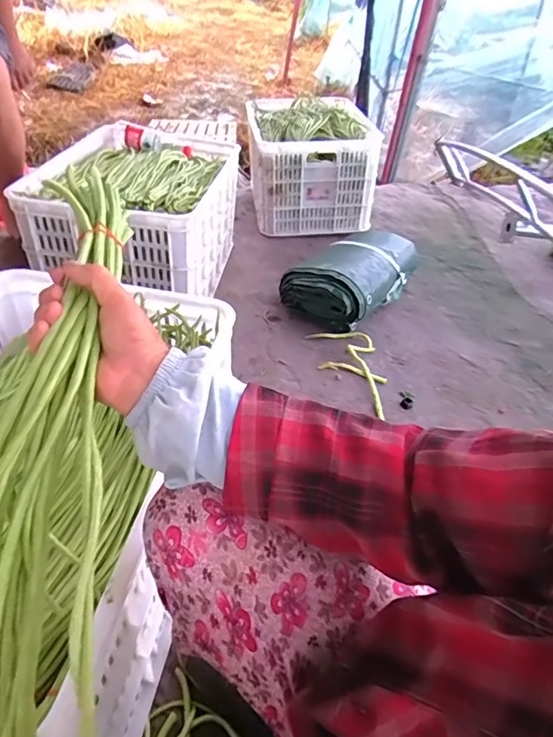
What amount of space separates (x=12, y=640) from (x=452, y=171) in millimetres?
2605

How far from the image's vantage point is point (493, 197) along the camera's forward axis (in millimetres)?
2033

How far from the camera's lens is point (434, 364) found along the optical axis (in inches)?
47.96

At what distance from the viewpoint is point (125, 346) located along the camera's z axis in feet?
1.143

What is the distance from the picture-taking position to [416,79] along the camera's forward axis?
96.68 inches

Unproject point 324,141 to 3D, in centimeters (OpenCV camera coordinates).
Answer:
(14.8, -70.8, 146.0)

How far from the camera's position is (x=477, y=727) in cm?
22.4

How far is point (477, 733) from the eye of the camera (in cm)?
22.2

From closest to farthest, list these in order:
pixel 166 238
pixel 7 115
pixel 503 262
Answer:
pixel 166 238
pixel 7 115
pixel 503 262

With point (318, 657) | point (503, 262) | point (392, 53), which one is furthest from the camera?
point (392, 53)

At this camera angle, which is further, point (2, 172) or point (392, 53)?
point (392, 53)

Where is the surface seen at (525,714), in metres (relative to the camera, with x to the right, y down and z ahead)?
(0.115, 0.159, 0.215)

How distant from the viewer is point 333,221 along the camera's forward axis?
166.3 cm

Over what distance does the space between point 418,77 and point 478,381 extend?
79.04 inches

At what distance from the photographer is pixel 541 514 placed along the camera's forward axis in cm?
23.8

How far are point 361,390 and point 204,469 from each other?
0.790 m

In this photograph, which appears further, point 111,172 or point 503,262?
point 503,262

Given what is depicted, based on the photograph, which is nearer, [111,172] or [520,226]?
[111,172]

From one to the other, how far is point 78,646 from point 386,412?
882 mm

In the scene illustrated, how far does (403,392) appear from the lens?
3.665ft

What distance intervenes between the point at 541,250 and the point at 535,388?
0.802 m

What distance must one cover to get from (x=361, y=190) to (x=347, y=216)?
106 millimetres

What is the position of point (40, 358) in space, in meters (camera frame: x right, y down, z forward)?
(-0.172, -0.007, 0.341)
